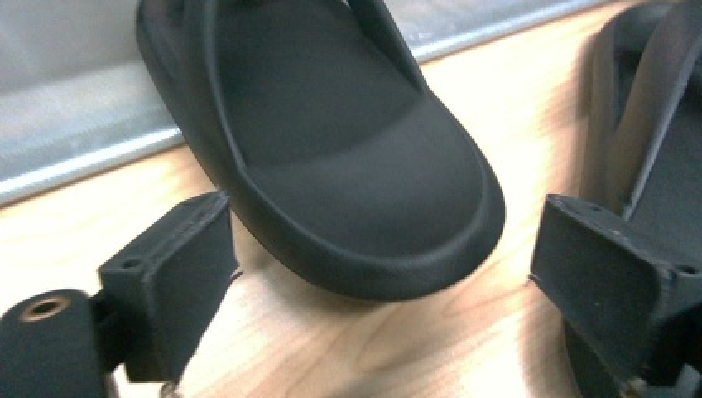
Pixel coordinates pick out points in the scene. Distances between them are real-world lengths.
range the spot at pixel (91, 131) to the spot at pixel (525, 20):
285 millimetres.
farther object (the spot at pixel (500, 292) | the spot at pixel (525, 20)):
The spot at pixel (525, 20).
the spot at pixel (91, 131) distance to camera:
182 millimetres.
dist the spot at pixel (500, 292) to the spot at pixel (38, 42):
300 millimetres.
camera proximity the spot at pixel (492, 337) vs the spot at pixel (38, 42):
The spot at pixel (492, 337).
